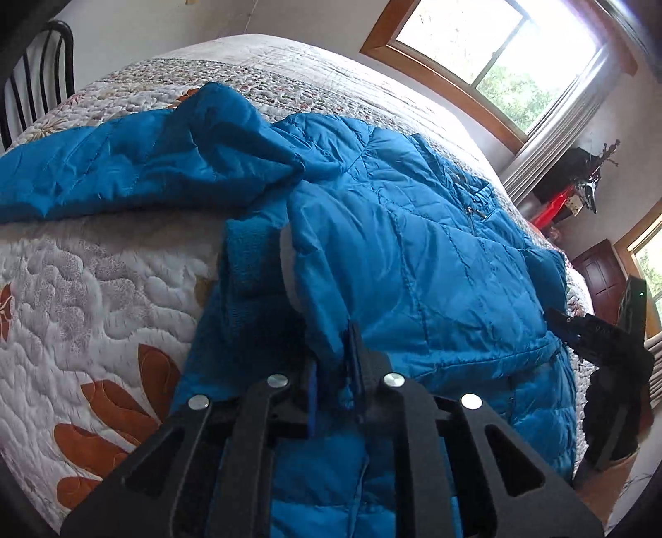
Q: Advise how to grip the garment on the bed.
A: pinch a fold of fabric gently
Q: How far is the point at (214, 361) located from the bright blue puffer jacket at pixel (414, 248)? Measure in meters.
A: approximately 0.139 meters
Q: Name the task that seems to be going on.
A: folding or handling a jacket
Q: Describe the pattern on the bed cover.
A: orange-brown leaves on quilted white
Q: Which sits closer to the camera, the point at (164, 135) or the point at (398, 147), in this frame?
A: the point at (164, 135)
